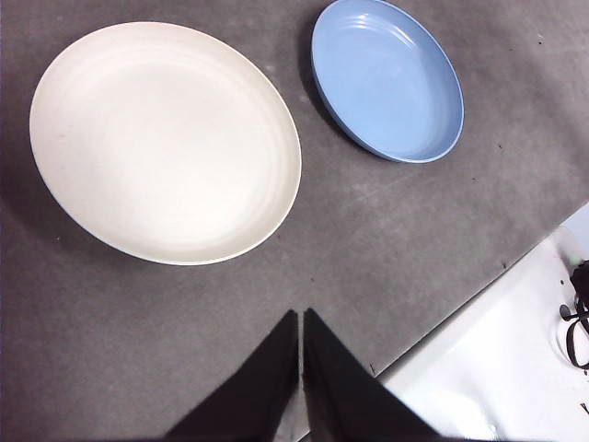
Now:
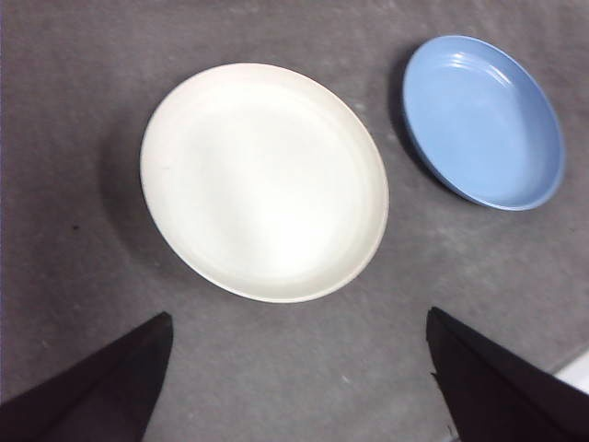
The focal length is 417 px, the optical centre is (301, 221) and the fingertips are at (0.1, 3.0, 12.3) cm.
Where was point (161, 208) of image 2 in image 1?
[58, 179]
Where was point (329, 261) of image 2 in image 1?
[246, 222]
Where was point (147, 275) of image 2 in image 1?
[48, 250]
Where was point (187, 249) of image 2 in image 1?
[91, 219]
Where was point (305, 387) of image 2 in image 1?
[230, 346]
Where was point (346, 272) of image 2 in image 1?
[264, 232]
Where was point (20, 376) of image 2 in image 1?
out of view
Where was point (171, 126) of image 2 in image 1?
[63, 91]
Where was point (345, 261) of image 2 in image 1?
[262, 221]
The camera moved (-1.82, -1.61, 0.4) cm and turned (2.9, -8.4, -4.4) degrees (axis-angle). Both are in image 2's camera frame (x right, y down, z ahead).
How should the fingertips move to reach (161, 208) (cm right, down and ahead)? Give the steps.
In image 1: (58, 179)
Lens distortion: small
With the camera's turn undone = (58, 179) rotated by (-2.9, 8.4, 4.4) degrees = (138, 187)
Disparity in x = 138 − 161 = -23 px
Pixels from centre = 138 − 301 = -163 px
Depth = (focal length × move right − pixels from centre × move ahead) ÷ disparity = (417 × (-1.82) − (-163) × 0.4) ÷ (-23) = (-758.94 − (-65.2)) ÷ (-23) = -693.74 ÷ (-23) = 30.2 cm
Right of the camera = (x − centre x) × depth ÷ focal length = (161 − 301) × 30.2 ÷ 417 = -10.1 cm
Down from the camera = (y − centre y) × depth ÷ focal length = (208 − 221) × 30.2 ÷ 417 = -0.9 cm
From the fingertips = (right, down, depth) − fingertips = (-10.1, -0.9, 30.2) − (0.1, 3.0, 12.3) = (-10.2, -3.9, 17.9) cm
Is that point where the fingertips would close? no
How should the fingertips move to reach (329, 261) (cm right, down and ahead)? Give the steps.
In image 1: (246, 222)
Lens distortion: small
With the camera's turn undone = (246, 222) rotated by (-2.9, 8.4, 4.4) degrees = (307, 241)
Disparity in x = 307 − 329 = -22 px
Pixels from centre = 307 − 301 = 6 px
Depth = (focal length × move right − pixels from centre × move ahead) ÷ disparity = (417 × (-1.82) − 6 × 0.4) ÷ (-22) = (-758.94 − 2.4) ÷ (-22) = -761.34 ÷ (-22) = 34.6 cm
Right of the camera = (x − centre x) × depth ÷ focal length = (329 − 301) × 34.6 ÷ 417 = 2.3 cm
Down from the camera = (y − centre y) × depth ÷ focal length = (261 − 221) × 34.6 ÷ 417 = 3.3 cm
From the fingertips = (right, down, depth) − fingertips = (2.3, 3.3, 34.6) − (0.1, 3.0, 12.3) = (2.2, 0.3, 22.3) cm
Is that point where the fingertips would close? no
